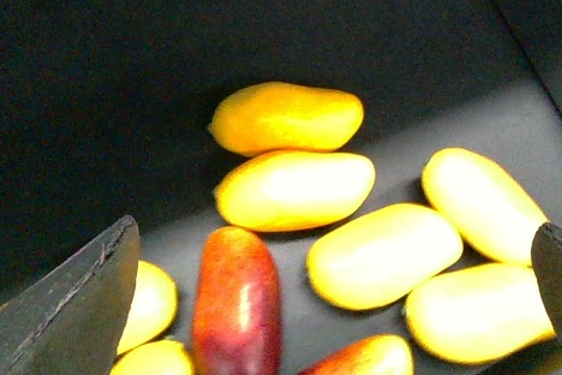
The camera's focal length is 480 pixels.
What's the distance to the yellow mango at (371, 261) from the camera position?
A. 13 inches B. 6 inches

A. 13 inches

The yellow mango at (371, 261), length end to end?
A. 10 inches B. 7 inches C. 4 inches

C. 4 inches

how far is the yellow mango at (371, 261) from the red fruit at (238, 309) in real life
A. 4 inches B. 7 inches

A. 4 inches

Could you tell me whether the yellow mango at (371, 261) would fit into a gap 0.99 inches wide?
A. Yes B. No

B. No

